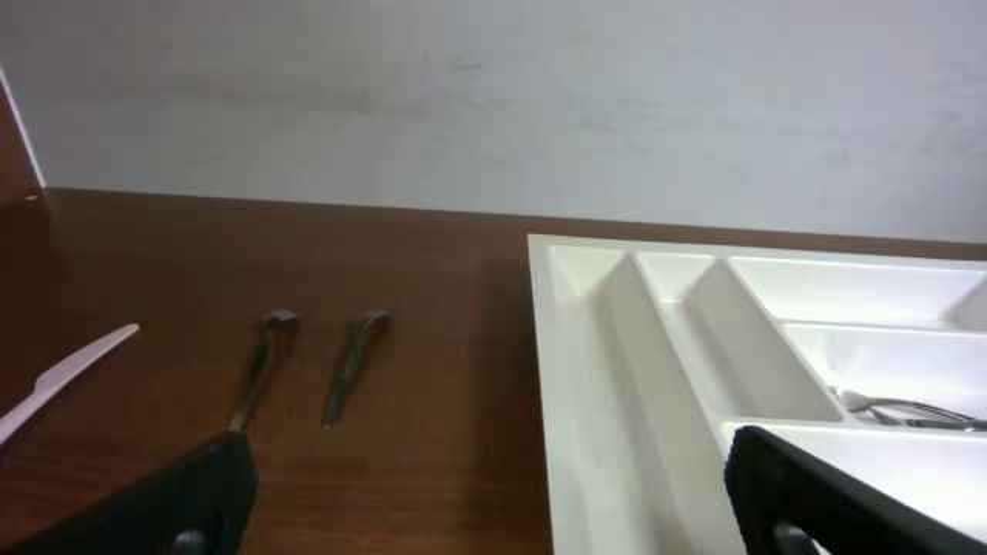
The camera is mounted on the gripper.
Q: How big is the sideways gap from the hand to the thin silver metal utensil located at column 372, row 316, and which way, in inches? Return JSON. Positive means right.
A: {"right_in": -4.1}
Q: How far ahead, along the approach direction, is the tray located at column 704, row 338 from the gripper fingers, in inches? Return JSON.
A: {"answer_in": 11.5}
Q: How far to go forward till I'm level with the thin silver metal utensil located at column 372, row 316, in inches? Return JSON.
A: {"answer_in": 11.5}
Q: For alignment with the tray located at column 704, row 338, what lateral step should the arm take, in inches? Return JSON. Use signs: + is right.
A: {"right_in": 7.0}
